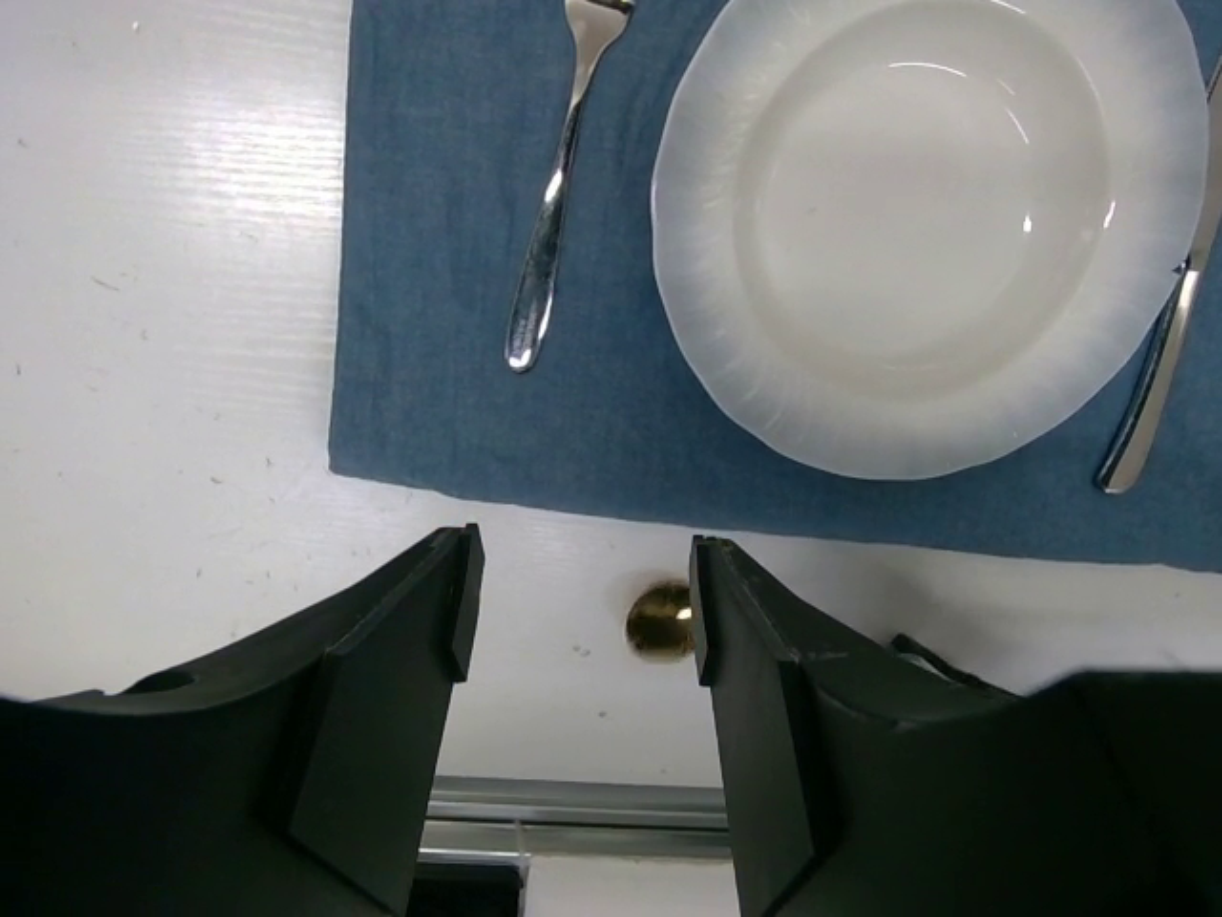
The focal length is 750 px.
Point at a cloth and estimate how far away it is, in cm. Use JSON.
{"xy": [608, 430], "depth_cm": 33.3}
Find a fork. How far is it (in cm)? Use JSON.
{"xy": [537, 300], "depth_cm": 31.4}
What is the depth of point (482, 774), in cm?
40.1
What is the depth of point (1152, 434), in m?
0.347
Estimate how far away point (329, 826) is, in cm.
8.2
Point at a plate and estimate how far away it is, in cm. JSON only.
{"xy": [927, 205], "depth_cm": 30.6}
